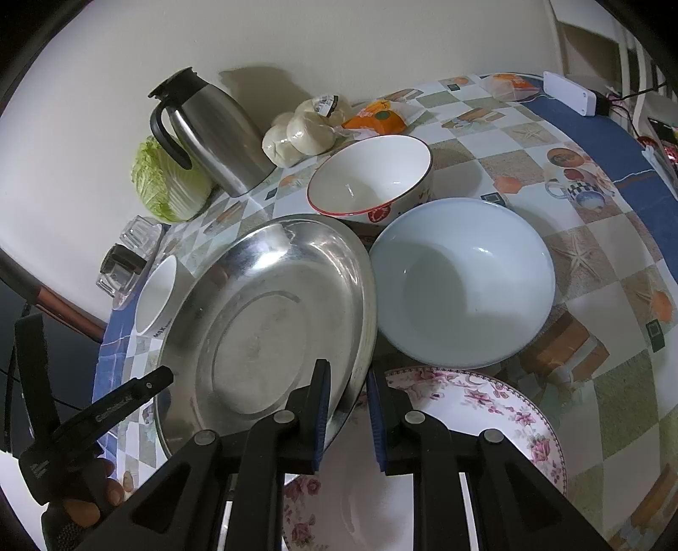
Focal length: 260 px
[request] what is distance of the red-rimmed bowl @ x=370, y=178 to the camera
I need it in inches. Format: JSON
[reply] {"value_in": 10.0}
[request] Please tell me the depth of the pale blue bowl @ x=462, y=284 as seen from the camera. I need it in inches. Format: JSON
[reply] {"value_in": 6.7}
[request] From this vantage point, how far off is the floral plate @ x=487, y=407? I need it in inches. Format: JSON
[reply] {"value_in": 5.0}
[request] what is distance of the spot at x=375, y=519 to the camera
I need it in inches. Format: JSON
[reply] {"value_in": 4.9}
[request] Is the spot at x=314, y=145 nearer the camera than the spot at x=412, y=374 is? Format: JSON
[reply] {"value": false}
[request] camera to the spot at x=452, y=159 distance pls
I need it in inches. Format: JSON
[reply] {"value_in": 9.8}
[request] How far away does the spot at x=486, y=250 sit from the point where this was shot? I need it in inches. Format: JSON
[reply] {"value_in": 6.3}
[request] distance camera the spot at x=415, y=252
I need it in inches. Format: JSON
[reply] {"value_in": 7.0}
